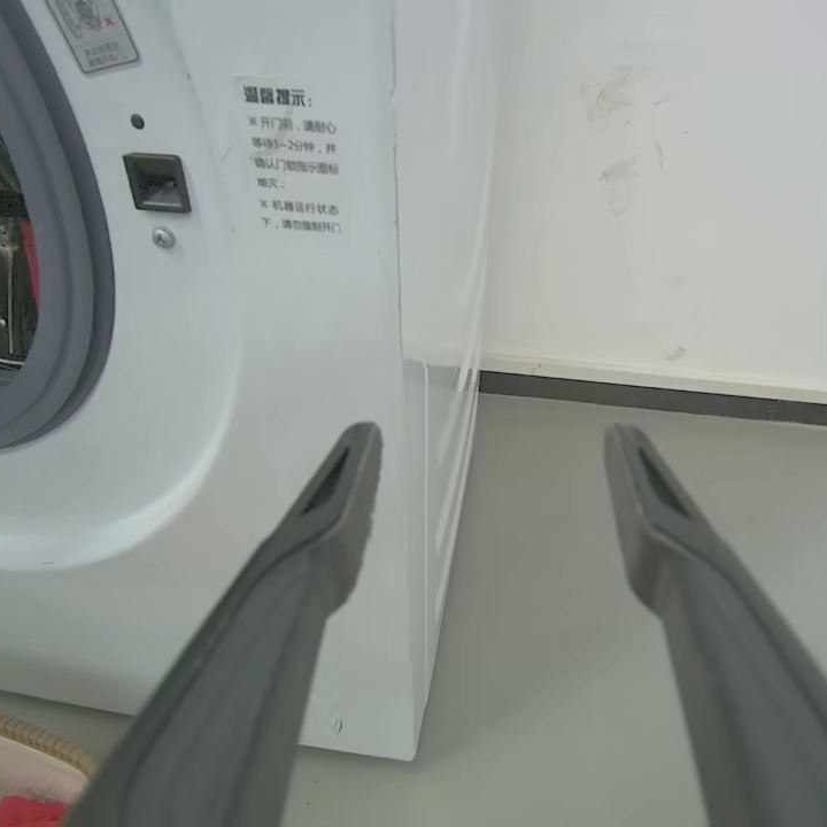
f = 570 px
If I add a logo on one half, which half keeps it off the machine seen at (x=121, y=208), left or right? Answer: right
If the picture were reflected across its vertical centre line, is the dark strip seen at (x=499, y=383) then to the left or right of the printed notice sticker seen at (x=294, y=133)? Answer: left
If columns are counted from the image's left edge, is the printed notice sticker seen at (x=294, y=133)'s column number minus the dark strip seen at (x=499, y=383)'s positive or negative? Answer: negative
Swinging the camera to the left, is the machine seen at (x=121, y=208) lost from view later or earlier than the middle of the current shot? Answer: later
